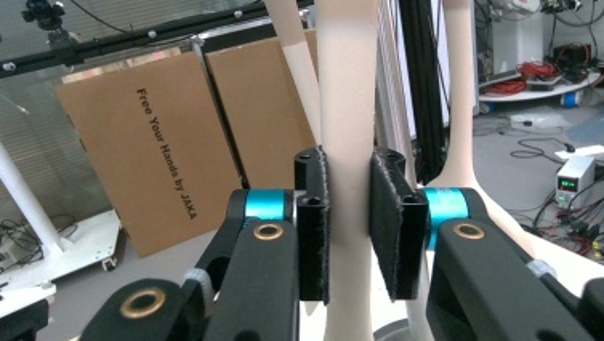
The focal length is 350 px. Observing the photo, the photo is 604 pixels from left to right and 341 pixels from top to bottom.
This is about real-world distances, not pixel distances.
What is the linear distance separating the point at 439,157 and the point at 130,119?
136.3cm

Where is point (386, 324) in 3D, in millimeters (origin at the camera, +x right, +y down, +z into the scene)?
(83, 150, 339)

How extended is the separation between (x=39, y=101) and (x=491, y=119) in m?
2.927

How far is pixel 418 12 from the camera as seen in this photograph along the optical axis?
1.110 metres

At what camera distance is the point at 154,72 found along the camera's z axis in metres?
1.598

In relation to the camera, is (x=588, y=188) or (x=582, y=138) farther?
(x=582, y=138)

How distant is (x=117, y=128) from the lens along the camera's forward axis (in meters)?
1.612

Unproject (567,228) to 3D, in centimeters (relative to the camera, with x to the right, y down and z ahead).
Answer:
(99.5, 21.6, 126.9)

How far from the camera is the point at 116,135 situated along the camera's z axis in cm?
161.6

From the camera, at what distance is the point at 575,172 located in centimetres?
132.6

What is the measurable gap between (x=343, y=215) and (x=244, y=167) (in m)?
1.789

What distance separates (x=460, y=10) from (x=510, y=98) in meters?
2.580

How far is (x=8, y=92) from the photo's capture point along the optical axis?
81.54 inches

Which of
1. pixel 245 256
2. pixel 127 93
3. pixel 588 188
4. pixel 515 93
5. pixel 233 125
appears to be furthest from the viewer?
pixel 515 93

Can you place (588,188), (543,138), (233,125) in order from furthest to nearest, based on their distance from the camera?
(543,138) > (233,125) > (588,188)

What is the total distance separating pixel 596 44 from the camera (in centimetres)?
248.0

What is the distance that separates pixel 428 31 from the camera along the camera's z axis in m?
1.132

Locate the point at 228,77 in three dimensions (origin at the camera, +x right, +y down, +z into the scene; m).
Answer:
(-0.362, -0.458, 1.715)

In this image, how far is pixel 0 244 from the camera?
75.30 inches

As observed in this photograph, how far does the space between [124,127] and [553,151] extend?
7.113ft

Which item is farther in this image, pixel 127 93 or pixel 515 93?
pixel 515 93

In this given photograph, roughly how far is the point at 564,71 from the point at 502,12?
2.049 ft

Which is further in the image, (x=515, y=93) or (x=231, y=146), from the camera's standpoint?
(x=515, y=93)
